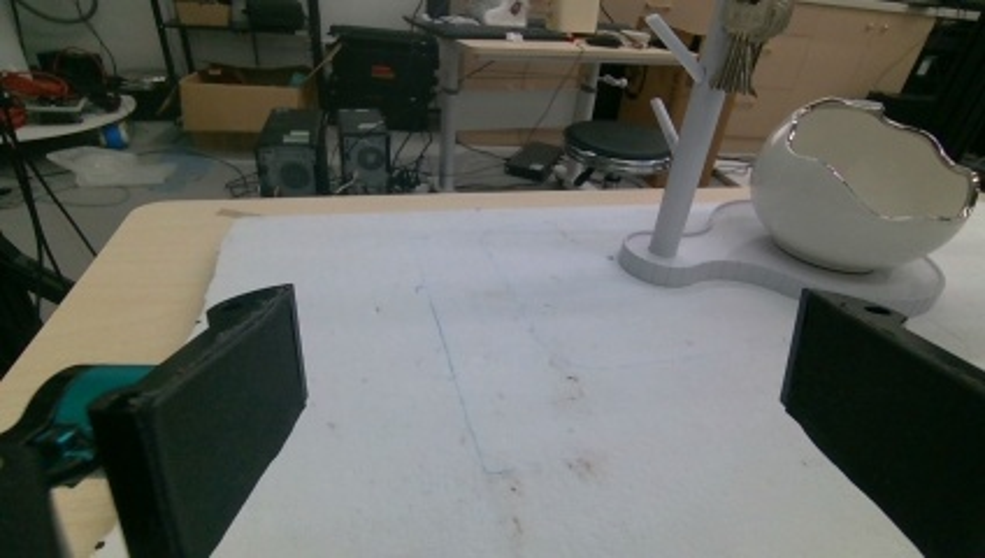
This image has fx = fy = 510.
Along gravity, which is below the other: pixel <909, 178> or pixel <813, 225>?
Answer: It's pixel <813, 225>.
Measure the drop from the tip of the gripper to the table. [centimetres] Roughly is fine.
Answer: I'd estimate 12 centimeters.
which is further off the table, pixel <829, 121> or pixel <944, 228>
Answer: Pixel <829, 121> is higher.
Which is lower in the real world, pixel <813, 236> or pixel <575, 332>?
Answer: It's pixel <575, 332>.
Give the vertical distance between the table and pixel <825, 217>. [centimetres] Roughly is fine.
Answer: Its height is 6 centimeters.
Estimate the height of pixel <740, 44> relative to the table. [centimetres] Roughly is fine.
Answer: It's 16 centimeters up.
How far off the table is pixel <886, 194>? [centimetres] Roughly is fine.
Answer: Its height is 6 centimeters.
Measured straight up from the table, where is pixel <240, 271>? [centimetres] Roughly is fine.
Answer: It's 0 centimeters up.
